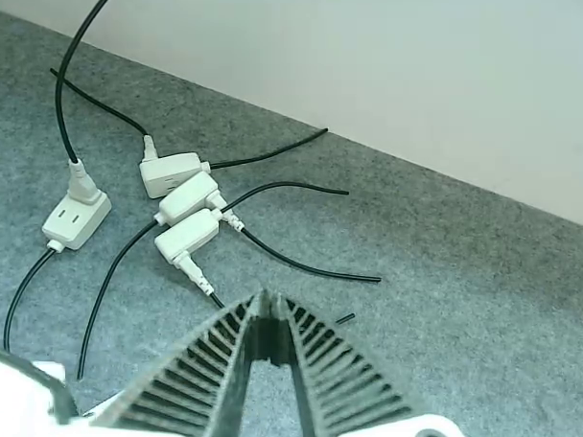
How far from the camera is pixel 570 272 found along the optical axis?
1.292ft

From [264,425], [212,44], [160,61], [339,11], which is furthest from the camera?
[160,61]

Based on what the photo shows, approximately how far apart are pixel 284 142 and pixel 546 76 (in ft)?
0.75

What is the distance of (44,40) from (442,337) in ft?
1.58

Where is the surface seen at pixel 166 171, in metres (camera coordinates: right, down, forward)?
(-0.104, -0.039, 0.364)

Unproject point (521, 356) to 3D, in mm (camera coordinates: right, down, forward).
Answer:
(189, 114, 352)

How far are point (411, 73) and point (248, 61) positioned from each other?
0.15 metres

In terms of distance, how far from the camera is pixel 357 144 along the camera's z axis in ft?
1.43

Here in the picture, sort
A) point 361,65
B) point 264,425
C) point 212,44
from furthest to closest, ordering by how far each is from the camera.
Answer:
point 212,44 > point 361,65 > point 264,425

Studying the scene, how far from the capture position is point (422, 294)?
0.37 metres

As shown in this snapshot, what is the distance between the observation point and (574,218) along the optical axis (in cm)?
41.8

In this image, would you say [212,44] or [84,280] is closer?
[84,280]

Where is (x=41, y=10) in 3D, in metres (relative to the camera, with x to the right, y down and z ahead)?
(-0.253, -0.212, 0.447)

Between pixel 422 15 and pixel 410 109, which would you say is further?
pixel 410 109

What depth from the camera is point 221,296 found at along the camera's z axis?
347 mm

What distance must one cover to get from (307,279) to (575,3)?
26.9 cm

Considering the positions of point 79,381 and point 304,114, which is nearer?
point 79,381

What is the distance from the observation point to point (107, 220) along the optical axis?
1.206ft

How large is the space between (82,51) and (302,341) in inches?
17.97

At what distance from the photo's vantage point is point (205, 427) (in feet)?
0.28

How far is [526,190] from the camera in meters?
0.41

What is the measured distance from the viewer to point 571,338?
36.4cm

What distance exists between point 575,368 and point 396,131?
0.26m
